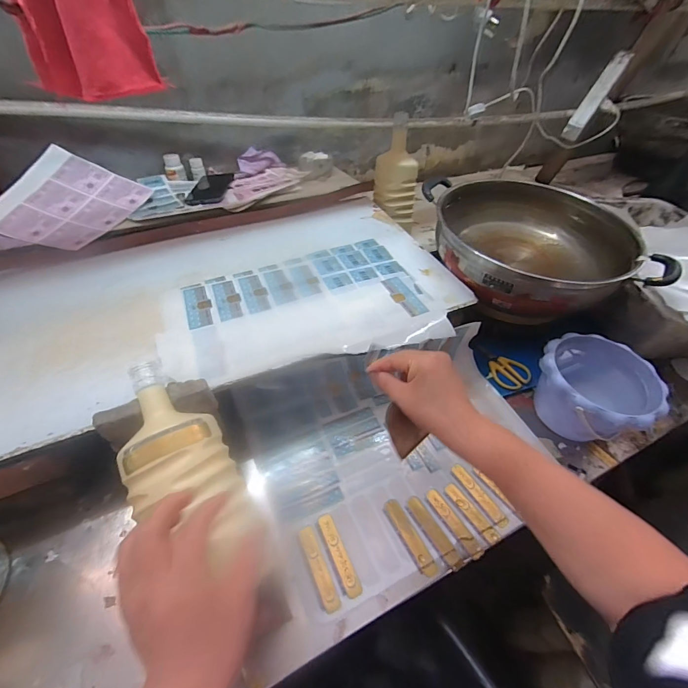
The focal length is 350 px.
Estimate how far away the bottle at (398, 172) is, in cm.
75.6
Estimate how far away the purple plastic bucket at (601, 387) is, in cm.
54.1
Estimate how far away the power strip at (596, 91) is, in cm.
73.4
